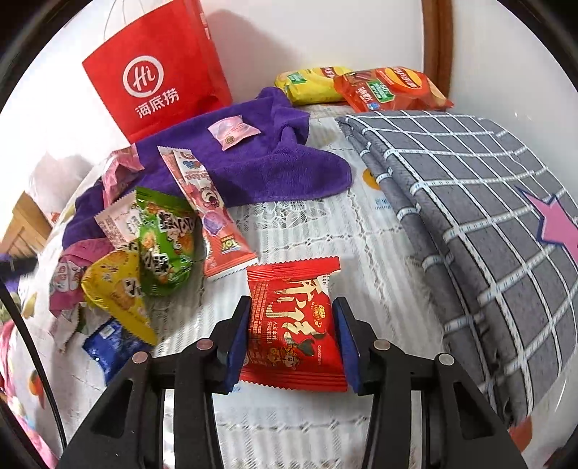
Between the red paper bag at x=155, y=79 and the long pink-red stick pack at x=206, y=209, the one lying at greater depth is the red paper bag.
Between the folded grey checked cloth at x=470, y=217 and the long pink-red stick pack at x=206, y=209, the distance is 181 mm.
Along the camera's viewing axis, the red snack packet at x=293, y=336 is 96 mm out.
The folded grey checked cloth at x=470, y=217 appears at a camera distance of 112 mm.
As the crow flies, the fruit-print tablecloth at x=307, y=231 to the red paper bag at x=155, y=79 is 376 mm.
